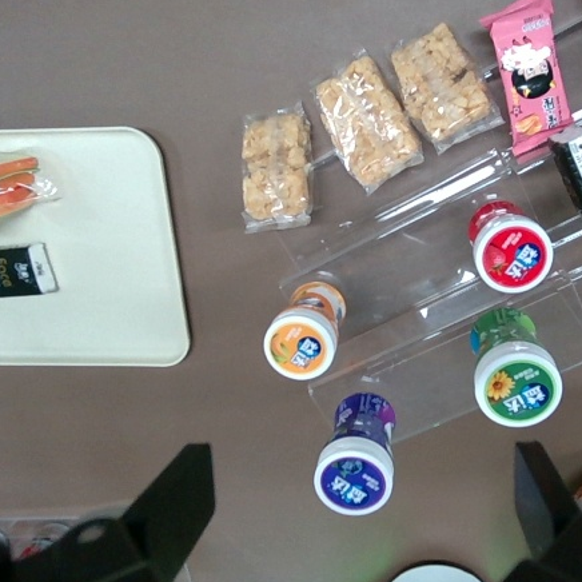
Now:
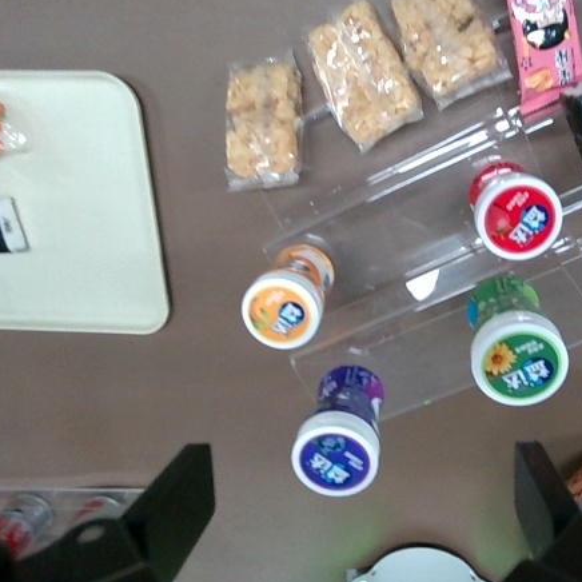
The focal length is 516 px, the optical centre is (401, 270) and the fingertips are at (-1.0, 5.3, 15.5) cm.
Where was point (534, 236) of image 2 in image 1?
[528, 271]
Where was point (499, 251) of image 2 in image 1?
[497, 286]
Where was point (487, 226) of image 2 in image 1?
[485, 263]
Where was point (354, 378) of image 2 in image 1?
[368, 405]
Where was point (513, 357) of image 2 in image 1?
[511, 384]
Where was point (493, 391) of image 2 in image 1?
[495, 415]
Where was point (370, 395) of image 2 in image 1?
[383, 420]
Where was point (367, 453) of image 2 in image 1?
[383, 474]
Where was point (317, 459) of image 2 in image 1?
[337, 482]
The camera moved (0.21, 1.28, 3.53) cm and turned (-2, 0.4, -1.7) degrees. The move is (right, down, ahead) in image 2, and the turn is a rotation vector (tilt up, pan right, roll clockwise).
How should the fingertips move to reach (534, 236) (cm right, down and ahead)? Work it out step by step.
Same point in image 1: (528, 271)
Lens distortion: small
Corrected for the turn = (528, 271) rotated by (2, -0.4, 1.7) degrees = (524, 257)
Disparity in y = 257 - 236 = 21 px
Pixels from centre = 257 - 270 = -13 px
Depth = (focal length * move down - pixels from centre * move ahead) / disparity = (516 * 1.28 - (-13) * 3.53) / 21 = (660.48 - (-45.89)) / 21 = 706.37 / 21 = 33.6 cm
Right of the camera = (x - centre x) * depth / focal length = (534 - 401) * 33.6 / 516 = 8.7 cm
Down from the camera = (y - centre y) * depth / focal length = (236 - 270) * 33.6 / 516 = -2.2 cm
From the fingertips = (right, down, depth) - fingertips = (8.7, -2.2, 33.6) - (-1.0, 5.3, 15.5) = (9.7, -7.5, 18.1) cm
Would closing now pinch that exact spot? no
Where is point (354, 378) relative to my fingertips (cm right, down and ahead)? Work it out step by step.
Same point in image 1: (368, 405)
Lens distortion: small
Corrected for the turn = (368, 405) rotated by (2, -0.4, 1.7) degrees = (361, 385)
Disparity in x = 361 - 354 = 7 px, too small to triangulate
Depth ≈ 37.6 cm
Right of the camera = (x - centre x) * depth / focal length = (354 - 401) * 37.6 / 516 = -3.4 cm
Down from the camera = (y - centre y) * depth / focal length = (378 - 270) * 37.6 / 516 = 7.9 cm
From the fingertips = (right, down, depth) - fingertips = (-3.4, 7.9, 37.6) - (-1.0, 5.3, 15.5) = (-2.4, 2.6, 22.1) cm
Would closing now pinch that exact spot? no
